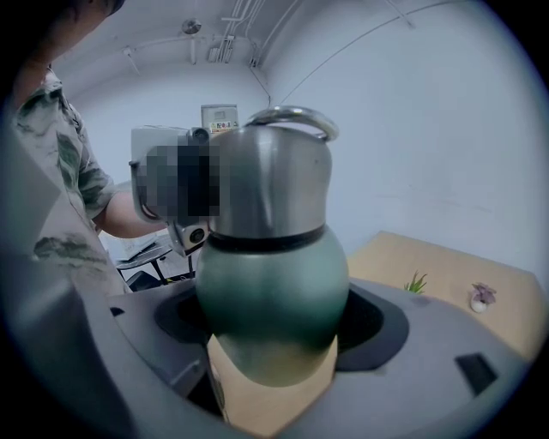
- Find the distance between the spot at (298, 190) and the camera. Tell me briefly.
- 3.1 inches, roughly.
- Find the distance between the lid at (270, 184) and the camera. Tell me briefly.
- 3.0 inches, roughly.
- Find the distance between the spot at (308, 297) and the camera. Tell me briefly.
- 2.9 inches, roughly.
- Find the distance between the spot at (352, 128) and the camera. Tell me briefly.
- 29.3 inches, roughly.
- Find the distance between the spot at (305, 234) and the camera. Tell me briefly.
- 3.3 inches, roughly.
